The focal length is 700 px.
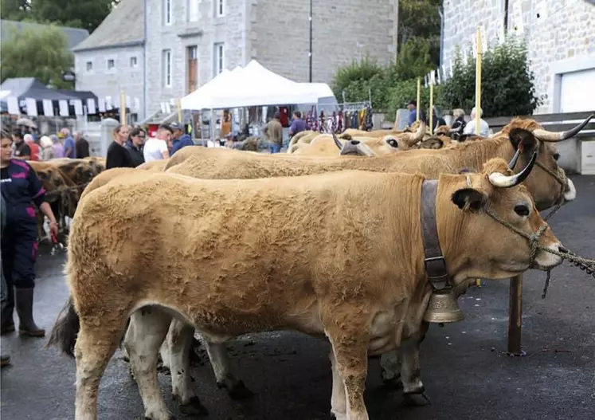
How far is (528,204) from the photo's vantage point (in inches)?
162

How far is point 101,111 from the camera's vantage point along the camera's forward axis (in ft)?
132

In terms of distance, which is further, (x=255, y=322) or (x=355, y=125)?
(x=355, y=125)

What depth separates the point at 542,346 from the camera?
6.68 meters

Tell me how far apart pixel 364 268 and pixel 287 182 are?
2.61 feet

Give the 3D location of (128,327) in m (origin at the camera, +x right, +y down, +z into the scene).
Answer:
(-1.26, 0.87, 5.22)

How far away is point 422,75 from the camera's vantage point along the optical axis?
110ft

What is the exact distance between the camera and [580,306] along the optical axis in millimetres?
7883

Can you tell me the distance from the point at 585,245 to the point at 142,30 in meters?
40.3

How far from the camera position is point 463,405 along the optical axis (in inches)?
212

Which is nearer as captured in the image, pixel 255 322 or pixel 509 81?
pixel 255 322

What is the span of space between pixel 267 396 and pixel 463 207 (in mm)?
2527

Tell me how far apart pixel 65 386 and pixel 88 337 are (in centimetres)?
180

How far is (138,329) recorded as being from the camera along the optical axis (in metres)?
4.92

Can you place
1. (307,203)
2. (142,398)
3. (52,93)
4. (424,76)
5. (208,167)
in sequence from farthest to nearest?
1. (52,93)
2. (424,76)
3. (208,167)
4. (142,398)
5. (307,203)

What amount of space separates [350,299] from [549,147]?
366cm

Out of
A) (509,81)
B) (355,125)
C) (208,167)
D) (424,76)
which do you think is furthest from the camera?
(424,76)

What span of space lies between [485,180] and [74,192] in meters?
10.4

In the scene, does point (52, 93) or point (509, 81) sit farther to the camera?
point (52, 93)

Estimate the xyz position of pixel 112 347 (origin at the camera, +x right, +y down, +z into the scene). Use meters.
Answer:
(-1.21, 0.90, 4.60)

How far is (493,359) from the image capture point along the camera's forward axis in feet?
20.9

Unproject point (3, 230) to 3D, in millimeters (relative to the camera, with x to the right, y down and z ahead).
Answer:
(-3146, 222, 7492)

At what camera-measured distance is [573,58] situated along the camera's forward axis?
1800cm
